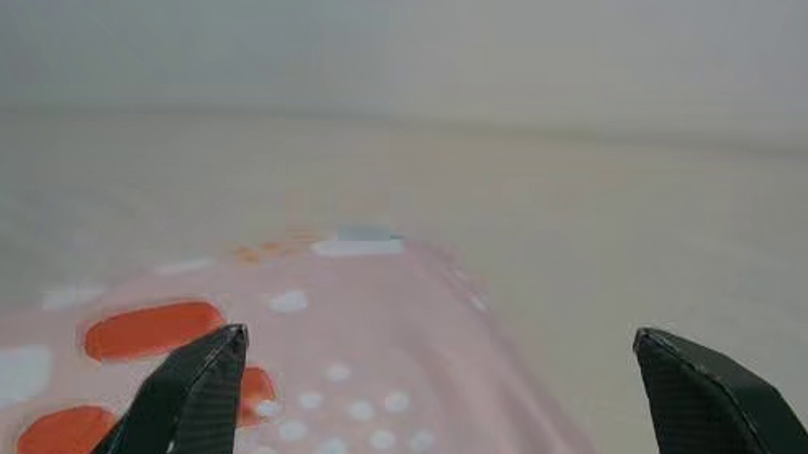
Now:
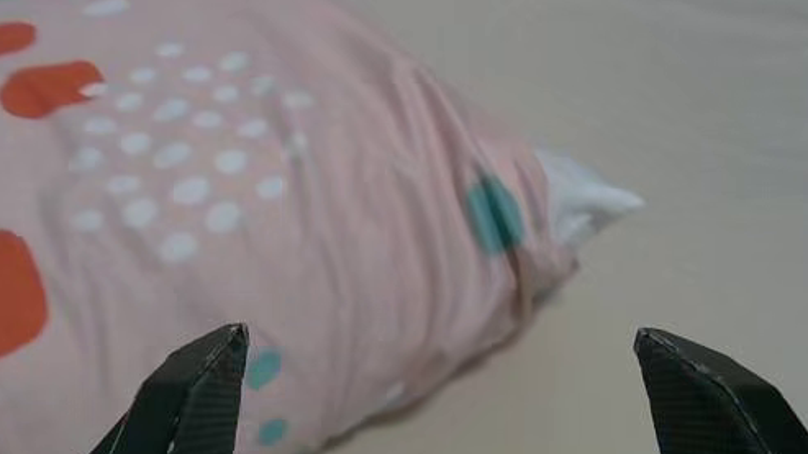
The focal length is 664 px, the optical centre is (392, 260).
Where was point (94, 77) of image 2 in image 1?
[266, 392]
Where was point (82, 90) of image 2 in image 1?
[253, 408]
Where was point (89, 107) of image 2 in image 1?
[256, 430]
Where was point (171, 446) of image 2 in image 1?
on the gripper
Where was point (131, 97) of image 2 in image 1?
[296, 426]
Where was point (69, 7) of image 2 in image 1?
[253, 292]
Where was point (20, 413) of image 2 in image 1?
out of view
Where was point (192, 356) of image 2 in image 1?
on the gripper
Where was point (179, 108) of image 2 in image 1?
[339, 452]
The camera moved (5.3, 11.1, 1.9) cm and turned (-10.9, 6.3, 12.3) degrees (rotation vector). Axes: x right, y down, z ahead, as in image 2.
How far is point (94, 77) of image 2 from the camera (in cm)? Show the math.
Match in image 1: (266, 392)
Lens distortion: small
Corrected for the turn = (266, 392) rotated by (10.9, -6.3, -12.3) degrees = (211, 298)
Disparity in y = 298 - 77 = 221 px
Pixels from centre = 298 - 260 = 38 px
Depth = (focal length * move down - pixels from centre * move ahead) / disparity = (664 * 11.1 - 38 * 1.9) / 221 = (7370.4 - 72.2) / 221 = 7298.2 / 221 = 33.0 cm
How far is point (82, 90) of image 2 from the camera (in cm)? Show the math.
Match in image 1: (253, 408)
Lens distortion: small
Corrected for the turn = (253, 408) rotated by (10.9, -6.3, -12.3) degrees = (202, 316)
Disparity in y = 316 - 90 = 226 px
Pixels from centre = 316 - 260 = 56 px
Depth = (focal length * move down - pixels from centre * move ahead) / disparity = (664 * 11.1 - 56 * 1.9) / 226 = (7370.4 - 106.4) / 226 = 7264 / 226 = 32.1 cm
